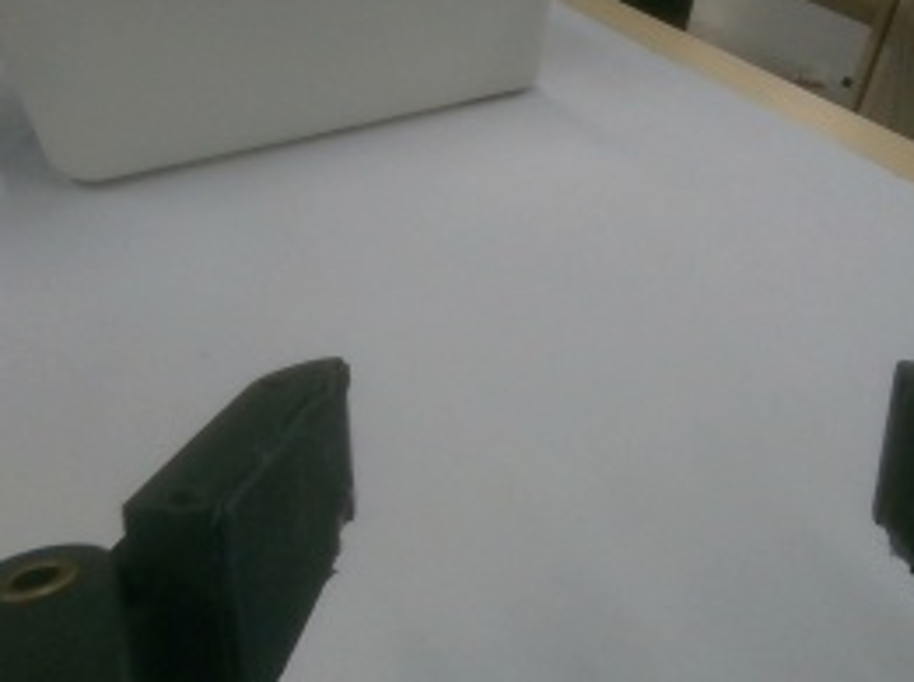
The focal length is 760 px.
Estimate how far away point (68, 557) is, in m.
0.063
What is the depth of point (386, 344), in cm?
28.1
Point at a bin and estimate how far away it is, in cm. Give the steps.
Position in the image: (260, 40)
Edges: (1, 57), (537, 57)
Size in pixels = 537 - 1 = 536 px
Real size ≈ 25.4 cm
Depth = focal length × real size / size in pixels = 760 × 25.4 / 536 = 36.0 cm
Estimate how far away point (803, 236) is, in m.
0.360
